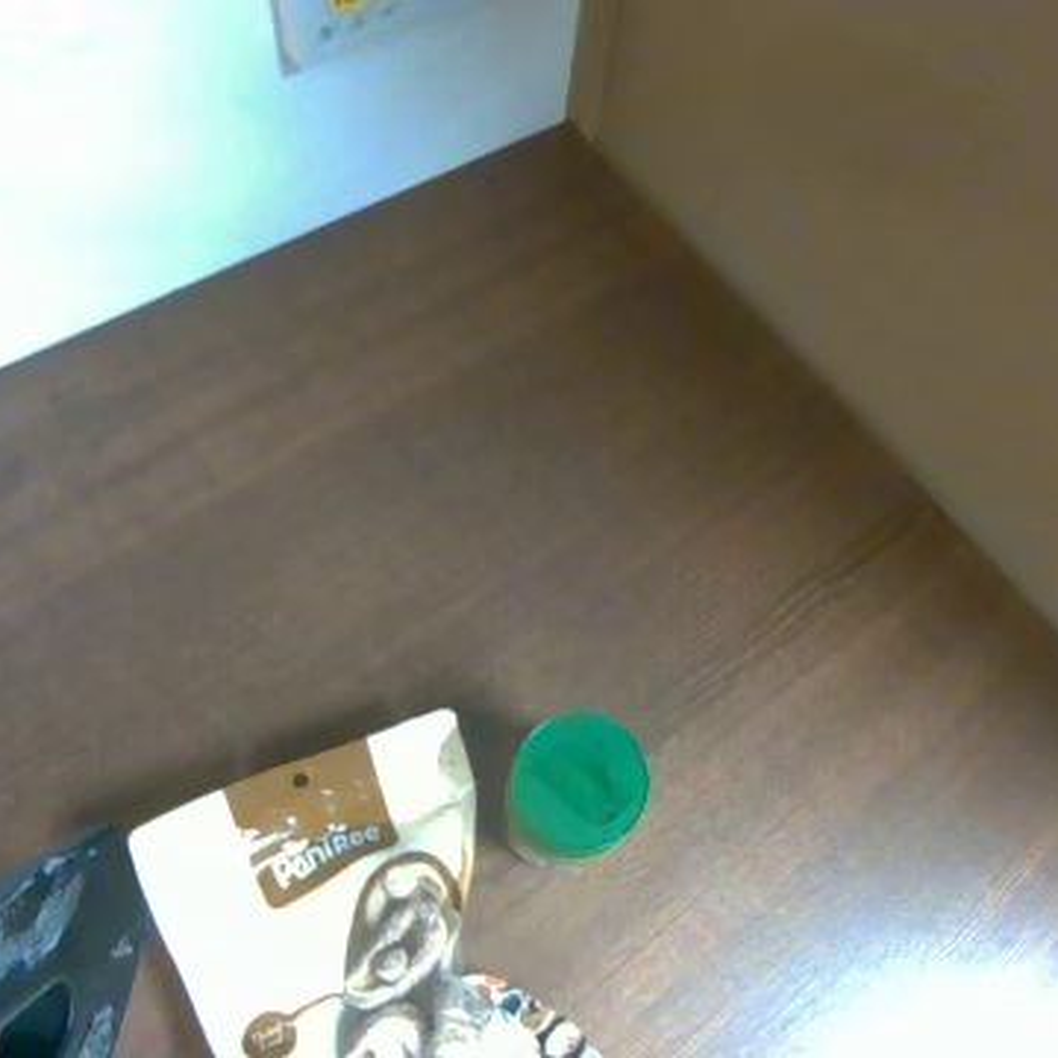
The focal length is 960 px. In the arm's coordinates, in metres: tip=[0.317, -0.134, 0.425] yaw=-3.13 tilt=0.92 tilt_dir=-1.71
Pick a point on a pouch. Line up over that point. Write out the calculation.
Pouch: pixel (345, 865)
Going straight down, the gripper lands at: (478, 983)
Offset right in the picture ≈ -0.069 m
Offset up in the picture ≈ 0.052 m
Picture right, in the arm's axes = (cos(yaw), sin(yaw)) = (cos(-3.13), sin(-3.13)) = (-1.000, -0.012)
Picture up, in the arm's axes = (-sin(yaw), cos(yaw)) = (0.012, -1.000)
Move = offset right * picture right + offset up * picture up = -0.069 * (-1.000, -0.012) + 0.052 * (0.012, -1.000) = (0.070, -0.051) m
Goal = tip + move = (0.317, -0.134) + (0.070, -0.051) = (0.387, -0.185) m
Length of the move = sqrt(0.070^2 + (-0.051)^2) = 0.087 m
Lined up already (within 0.02 m)? 0.087 >= 0.02, so no
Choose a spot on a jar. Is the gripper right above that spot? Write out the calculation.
Jar: pixel (580, 786)
Going straight down, the gripper lands at: (478, 983)
Offset right in the picture ≈ 0.038 m
Offset up in the picture ≈ 0.085 m
Picture right, in the arm's axes = (cos(yaw), sin(yaw)) = (cos(-3.13), sin(-3.13)) = (-1.000, -0.012)
Picture up, in the arm's axes = (-sin(yaw), cos(yaw)) = (0.012, -1.000)
Move = offset right * picture right + offset up * picture up = 0.038 * (-1.000, -0.012) + 0.085 * (0.012, -1.000) = (-0.037, -0.085) m
Goal = tip + move = (0.317, -0.134) + (-0.037, -0.085) = (0.280, -0.219) m
Length of the move = sqrt((-0.037)^2 + (-0.085)^2) = 0.093 m
Lined up (within 0.02 m)? 0.093 >= 0.02, so no
